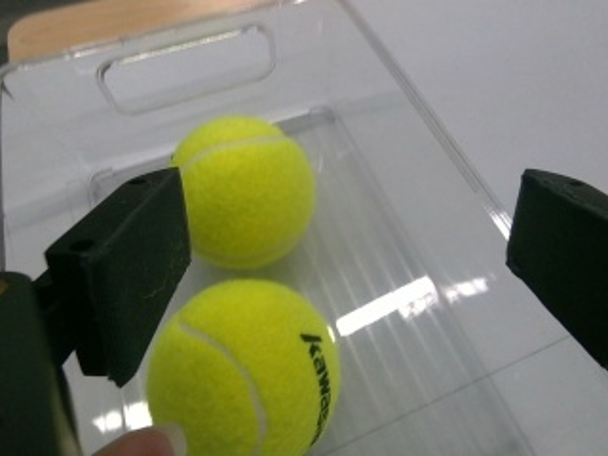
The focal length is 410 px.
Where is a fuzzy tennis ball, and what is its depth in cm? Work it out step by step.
Position in the image: (244, 164)
Edges: (230, 117), (265, 263)
Apparent size = sqrt((265 - 230)^2 + (263 - 117)^2) = 150 px
Physical size: about 6.5 cm
Distance = focal length * physical size / apparent size = 410 * 6.5 / 150 = 17.8 cm
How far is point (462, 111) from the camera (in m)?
0.263
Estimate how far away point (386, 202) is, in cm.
22.8
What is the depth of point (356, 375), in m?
0.181
